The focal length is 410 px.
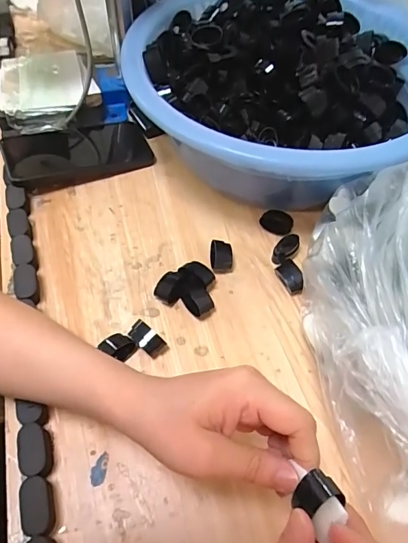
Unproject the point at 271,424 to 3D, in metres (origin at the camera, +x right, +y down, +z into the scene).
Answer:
(0.037, 0.083, 0.214)

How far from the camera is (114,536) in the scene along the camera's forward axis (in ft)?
0.885

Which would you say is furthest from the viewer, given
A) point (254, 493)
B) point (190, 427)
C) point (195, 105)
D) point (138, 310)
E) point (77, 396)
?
point (195, 105)

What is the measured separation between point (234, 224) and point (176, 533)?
30.1 centimetres

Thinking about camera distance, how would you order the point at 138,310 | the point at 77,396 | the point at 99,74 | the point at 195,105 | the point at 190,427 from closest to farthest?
the point at 190,427
the point at 77,396
the point at 138,310
the point at 195,105
the point at 99,74

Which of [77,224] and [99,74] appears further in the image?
[99,74]

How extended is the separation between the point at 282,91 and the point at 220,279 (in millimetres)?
229

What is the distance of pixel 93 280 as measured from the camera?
0.399 m

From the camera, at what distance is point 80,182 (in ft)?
1.581

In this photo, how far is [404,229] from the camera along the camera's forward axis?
27.1cm

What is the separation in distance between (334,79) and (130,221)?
0.906 ft

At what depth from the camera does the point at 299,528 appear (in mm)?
185

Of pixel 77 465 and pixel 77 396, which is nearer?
pixel 77 396

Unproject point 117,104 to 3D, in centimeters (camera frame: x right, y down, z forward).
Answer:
(-11.6, -22.4, 56.3)

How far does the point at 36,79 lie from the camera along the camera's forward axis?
0.542 metres

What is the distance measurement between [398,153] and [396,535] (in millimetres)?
300

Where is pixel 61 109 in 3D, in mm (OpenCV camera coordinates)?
(-174, -197, 509)

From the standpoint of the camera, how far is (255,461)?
0.706 ft

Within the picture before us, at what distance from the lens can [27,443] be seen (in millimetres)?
289

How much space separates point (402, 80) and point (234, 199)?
0.865 feet

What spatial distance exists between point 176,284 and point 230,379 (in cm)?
17.3

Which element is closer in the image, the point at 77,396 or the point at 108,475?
the point at 77,396

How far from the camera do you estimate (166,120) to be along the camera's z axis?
365 millimetres
